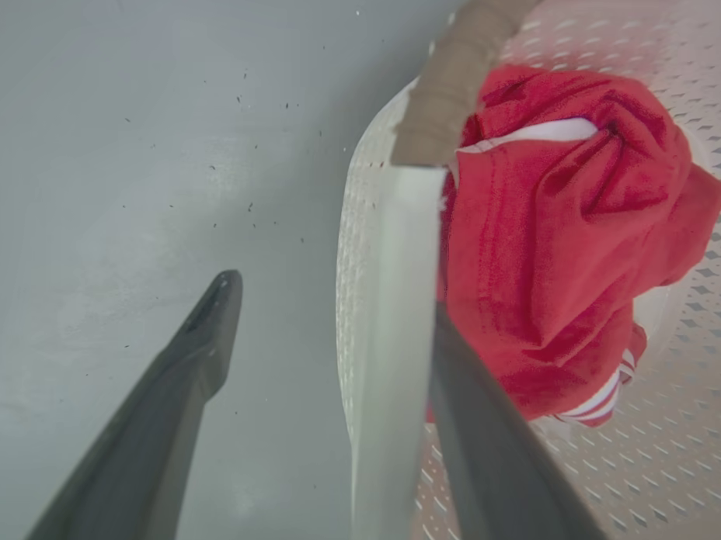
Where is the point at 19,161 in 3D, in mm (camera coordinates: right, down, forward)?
(-182, -58, 181)

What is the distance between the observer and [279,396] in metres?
0.246

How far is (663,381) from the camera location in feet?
0.981

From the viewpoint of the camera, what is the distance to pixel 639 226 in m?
0.166

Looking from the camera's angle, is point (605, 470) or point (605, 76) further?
point (605, 470)

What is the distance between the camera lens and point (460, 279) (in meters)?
0.178

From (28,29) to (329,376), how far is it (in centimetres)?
25.6

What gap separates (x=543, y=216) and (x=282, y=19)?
0.172 metres

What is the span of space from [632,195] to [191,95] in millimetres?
223

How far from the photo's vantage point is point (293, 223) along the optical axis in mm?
219

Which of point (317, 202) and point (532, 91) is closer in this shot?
point (532, 91)

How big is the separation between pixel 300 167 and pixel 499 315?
130 millimetres

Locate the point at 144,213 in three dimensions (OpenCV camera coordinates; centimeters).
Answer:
(-12.3, -3.2, 20.6)

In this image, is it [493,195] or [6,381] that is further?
[6,381]

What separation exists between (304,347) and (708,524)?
0.247m

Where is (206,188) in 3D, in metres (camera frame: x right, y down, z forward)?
(-0.088, -0.047, 0.210)

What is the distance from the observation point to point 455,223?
0.174 m

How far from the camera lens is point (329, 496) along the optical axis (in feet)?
0.920

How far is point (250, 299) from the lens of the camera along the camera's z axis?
22.4cm

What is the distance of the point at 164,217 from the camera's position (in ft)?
0.682

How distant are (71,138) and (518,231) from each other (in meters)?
0.231
